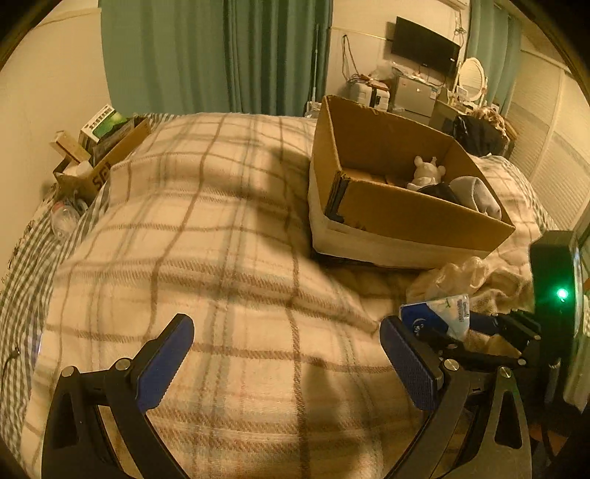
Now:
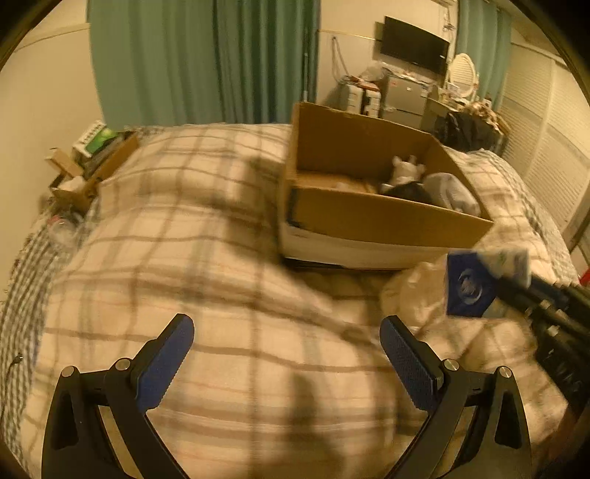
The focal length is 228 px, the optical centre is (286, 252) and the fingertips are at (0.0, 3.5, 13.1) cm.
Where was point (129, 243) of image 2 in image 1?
[145, 231]
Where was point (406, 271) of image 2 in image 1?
[433, 271]
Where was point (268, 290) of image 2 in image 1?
[305, 286]
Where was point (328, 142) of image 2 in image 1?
[353, 137]
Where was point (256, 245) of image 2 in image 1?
[288, 239]
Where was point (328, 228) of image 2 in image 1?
[368, 224]
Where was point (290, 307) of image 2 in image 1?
[326, 305]
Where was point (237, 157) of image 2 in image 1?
[260, 146]
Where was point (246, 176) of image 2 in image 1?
[272, 166]
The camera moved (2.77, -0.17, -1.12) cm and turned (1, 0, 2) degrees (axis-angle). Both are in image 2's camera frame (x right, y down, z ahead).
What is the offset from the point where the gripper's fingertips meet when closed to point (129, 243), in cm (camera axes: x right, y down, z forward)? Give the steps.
Same point in image 1: (145, 231)
Lens distortion: too large to triangulate
Depth ~ 17.3 cm
Right of the camera ~ -14.4 cm
Down from the camera ~ -0.9 cm
From the fingertips = (right, down, depth) - fingertips = (-14.4, -0.9, 17.3) - (0.0, 3.5, 13.1) = (-14.4, -4.4, 4.2) cm
If I closed now, would that point be between the fingertips? no
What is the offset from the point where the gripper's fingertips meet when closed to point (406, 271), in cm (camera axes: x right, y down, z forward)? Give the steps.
Same point in image 1: (433, 271)
Lens distortion: too large to triangulate
Depth ~ 20.8 cm
Right of the camera ~ 12.3 cm
Down from the camera ~ 1.9 cm
From the fingertips = (right, down, depth) - fingertips = (12.3, 1.9, 20.8) - (0.0, 3.5, 13.1) = (12.3, -1.6, 7.7) cm
If I closed now, would that point be between the fingertips? no
